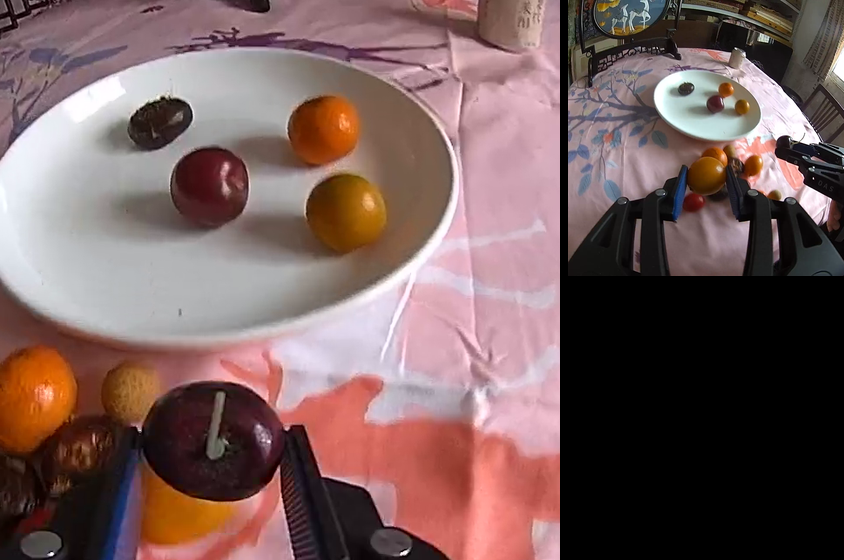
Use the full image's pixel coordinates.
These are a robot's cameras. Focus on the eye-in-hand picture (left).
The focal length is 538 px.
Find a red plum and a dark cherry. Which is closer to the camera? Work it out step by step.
Red plum: pixel (210, 185), depth ~ 25.2 cm
Dark cherry: pixel (215, 452), depth ~ 10.7 cm
Depths: 10.7 < 25.2
Closer: dark cherry
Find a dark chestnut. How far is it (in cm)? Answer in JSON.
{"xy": [159, 123], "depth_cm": 31.3}
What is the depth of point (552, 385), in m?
0.195
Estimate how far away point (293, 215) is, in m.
0.275
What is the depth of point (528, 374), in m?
0.201
